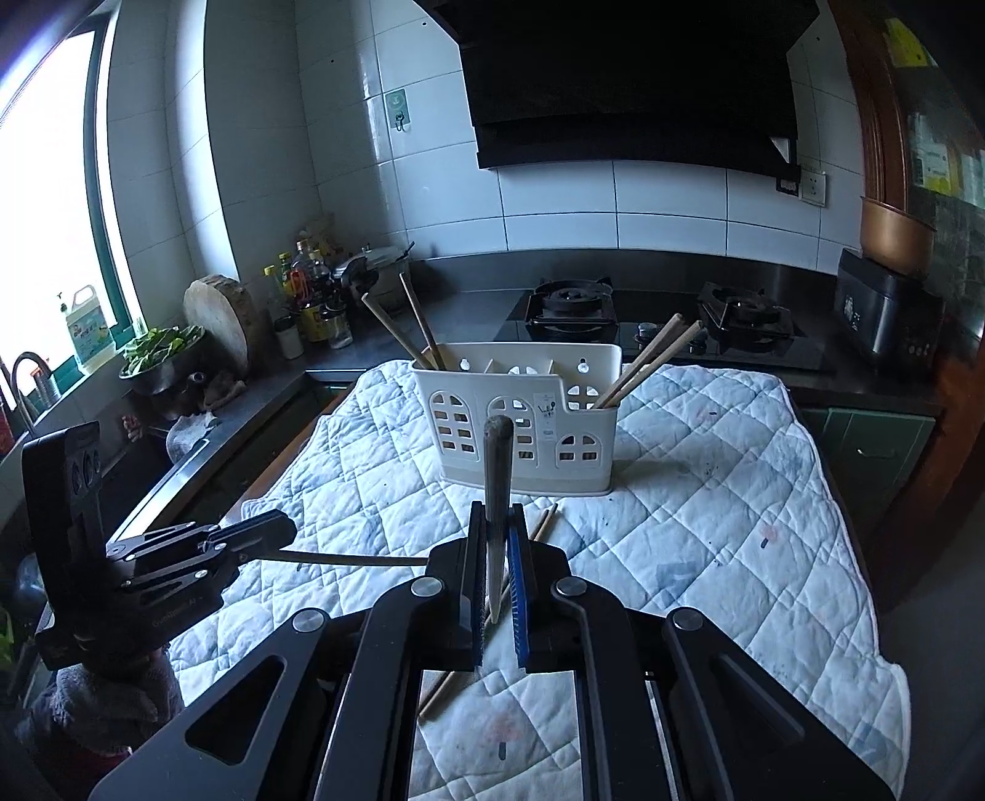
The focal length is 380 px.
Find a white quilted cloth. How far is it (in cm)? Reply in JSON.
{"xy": [719, 516], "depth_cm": 32.4}
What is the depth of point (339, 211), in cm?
110.8
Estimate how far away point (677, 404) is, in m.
0.486
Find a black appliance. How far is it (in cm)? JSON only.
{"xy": [747, 329], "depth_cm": 68.2}
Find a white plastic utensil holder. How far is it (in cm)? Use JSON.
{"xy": [545, 385], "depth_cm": 31.6}
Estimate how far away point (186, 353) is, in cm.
69.9
